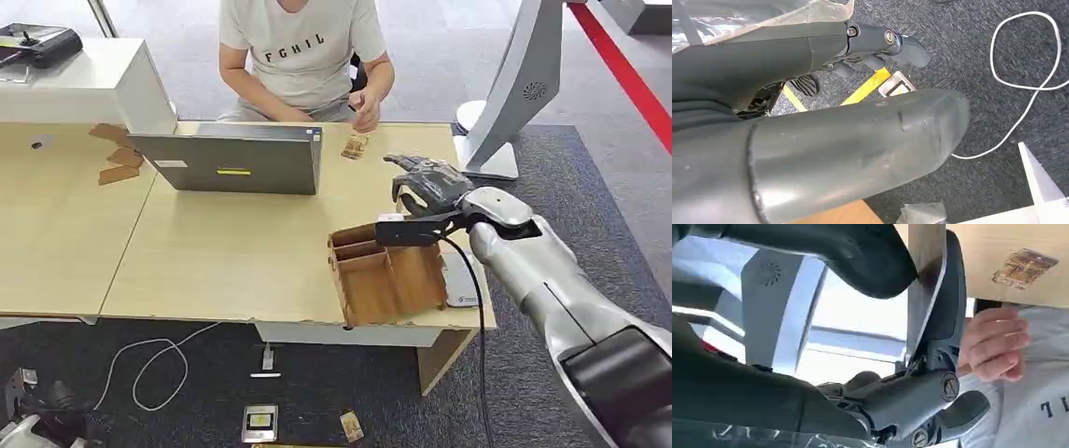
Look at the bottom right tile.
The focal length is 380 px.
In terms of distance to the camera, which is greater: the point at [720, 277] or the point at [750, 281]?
the point at [720, 277]
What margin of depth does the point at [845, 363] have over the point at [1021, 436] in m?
approx. 3.49 metres
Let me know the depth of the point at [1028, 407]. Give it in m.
approx. 0.69 metres
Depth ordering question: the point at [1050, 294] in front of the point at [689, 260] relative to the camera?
yes
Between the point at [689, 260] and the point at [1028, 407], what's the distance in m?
approx. 2.74 metres
